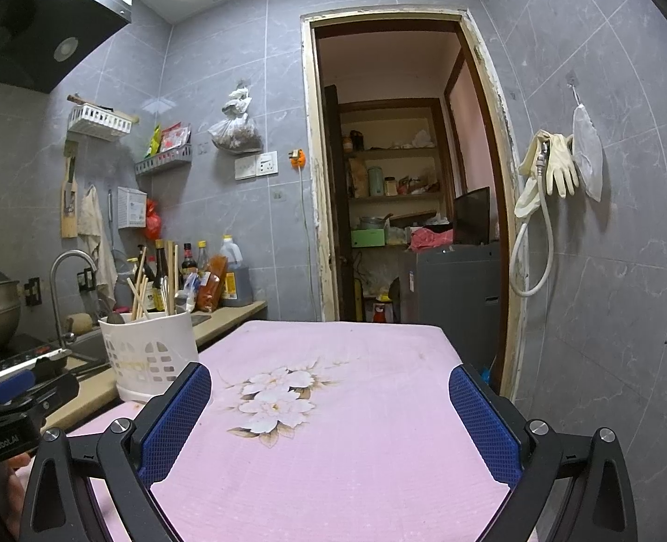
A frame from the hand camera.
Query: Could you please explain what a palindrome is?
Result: A palindrome is a word or phrase that reads the same forwards and backwards, such as "level".
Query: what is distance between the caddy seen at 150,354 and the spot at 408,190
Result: ~218.7 cm
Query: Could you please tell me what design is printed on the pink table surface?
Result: Pale flowers with leaves
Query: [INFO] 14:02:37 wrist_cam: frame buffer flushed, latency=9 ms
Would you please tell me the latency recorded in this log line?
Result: 9 ms
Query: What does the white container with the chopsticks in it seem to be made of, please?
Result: It seems to be made of plastic.
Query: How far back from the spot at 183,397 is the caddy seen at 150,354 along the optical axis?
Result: ~22.0 cm
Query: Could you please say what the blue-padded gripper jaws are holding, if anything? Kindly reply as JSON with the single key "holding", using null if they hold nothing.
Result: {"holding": null}
